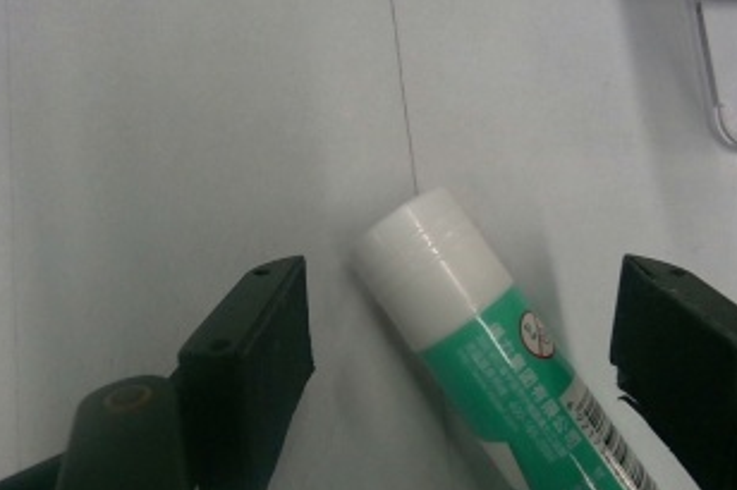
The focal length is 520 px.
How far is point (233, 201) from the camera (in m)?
0.121
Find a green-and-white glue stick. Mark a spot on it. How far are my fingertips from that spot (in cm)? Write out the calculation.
Where the fingertips would meet: at (456, 292), depth ~ 11.2 cm
Green-and-white glue stick: at (431, 271), depth ~ 9.9 cm
Ahead = object depth - fingertip depth = 9.9 - 11.2 = -1.3 cm
Right of the fingertips ~ -0.6 cm
Down from the fingertips ~ -0.5 cm
Straight-line distance = sqrt(ahead**2 + right**2 + down**2) = sqrt((-1.3)**2 + (-0.6)**2 + (-0.5)**2) = 1.5 cm
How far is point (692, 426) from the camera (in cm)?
7.5
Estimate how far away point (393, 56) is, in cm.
13.0
